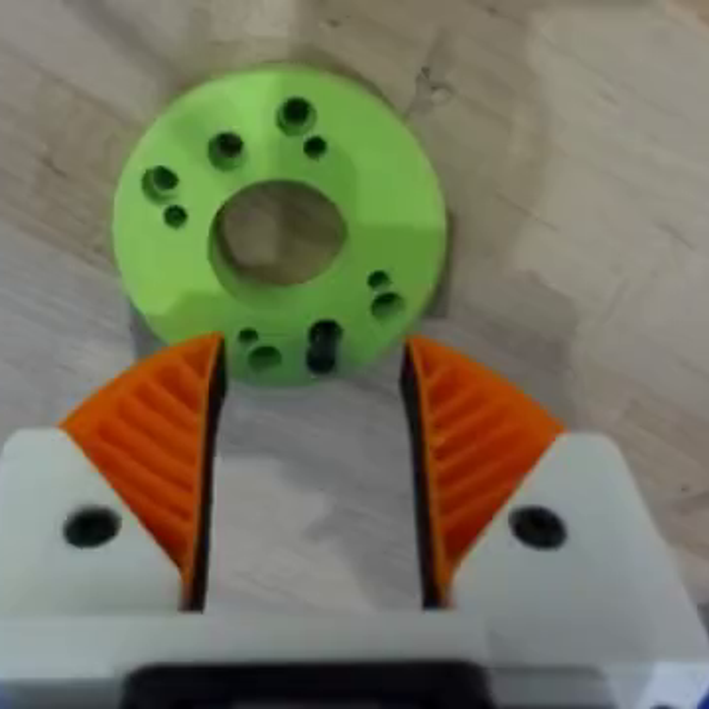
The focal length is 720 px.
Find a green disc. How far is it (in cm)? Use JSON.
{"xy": [280, 125], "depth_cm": 18.5}
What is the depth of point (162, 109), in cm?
20.0
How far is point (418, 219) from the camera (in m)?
0.195
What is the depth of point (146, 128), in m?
0.203
